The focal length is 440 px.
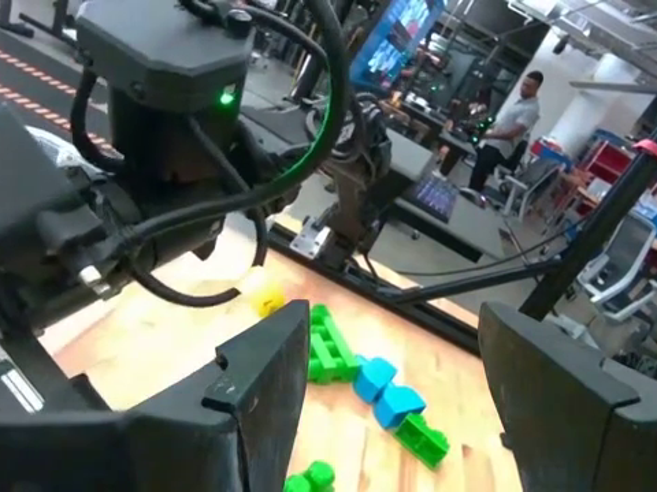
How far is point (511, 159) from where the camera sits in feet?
16.584

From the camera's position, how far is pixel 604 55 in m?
5.255

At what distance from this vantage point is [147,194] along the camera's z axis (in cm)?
22.9

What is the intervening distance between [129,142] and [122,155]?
0.012 m

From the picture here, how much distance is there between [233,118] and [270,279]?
54.3cm

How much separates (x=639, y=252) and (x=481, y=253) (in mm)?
2813

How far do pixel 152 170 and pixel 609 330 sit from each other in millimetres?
4065

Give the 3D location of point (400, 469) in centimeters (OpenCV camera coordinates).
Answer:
(8.5, 26.5, 51.6)

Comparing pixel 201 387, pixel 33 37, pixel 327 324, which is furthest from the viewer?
pixel 33 37

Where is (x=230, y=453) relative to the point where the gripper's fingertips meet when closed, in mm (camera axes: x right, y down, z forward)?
(-28, 8, -49)

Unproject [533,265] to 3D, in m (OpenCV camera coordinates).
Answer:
(0.365, 0.036, 0.772)

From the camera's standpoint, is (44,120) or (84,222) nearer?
(84,222)

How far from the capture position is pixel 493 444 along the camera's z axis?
2.073ft

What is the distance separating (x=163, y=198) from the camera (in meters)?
0.233

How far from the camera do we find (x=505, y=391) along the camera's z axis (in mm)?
88

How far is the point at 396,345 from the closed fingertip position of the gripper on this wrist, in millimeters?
663

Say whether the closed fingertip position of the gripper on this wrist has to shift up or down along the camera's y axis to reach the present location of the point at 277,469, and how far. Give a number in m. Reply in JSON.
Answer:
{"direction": "down", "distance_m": 0.020}

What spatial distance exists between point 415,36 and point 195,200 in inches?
59.55

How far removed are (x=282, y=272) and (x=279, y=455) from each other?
2.319 feet

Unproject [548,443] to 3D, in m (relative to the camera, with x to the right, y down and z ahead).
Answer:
(0.037, 0.034, 0.073)

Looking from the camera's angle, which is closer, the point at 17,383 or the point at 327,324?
the point at 17,383

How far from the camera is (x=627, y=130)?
5.256 m

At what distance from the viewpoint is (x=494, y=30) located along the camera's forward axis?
5413 mm

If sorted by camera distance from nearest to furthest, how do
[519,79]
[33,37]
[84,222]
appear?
[84,222] < [33,37] < [519,79]

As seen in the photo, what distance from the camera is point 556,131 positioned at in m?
5.518

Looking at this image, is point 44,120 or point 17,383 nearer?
point 17,383

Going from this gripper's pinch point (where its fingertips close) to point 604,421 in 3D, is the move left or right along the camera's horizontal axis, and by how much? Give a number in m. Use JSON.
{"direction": "right", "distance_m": 0.022}
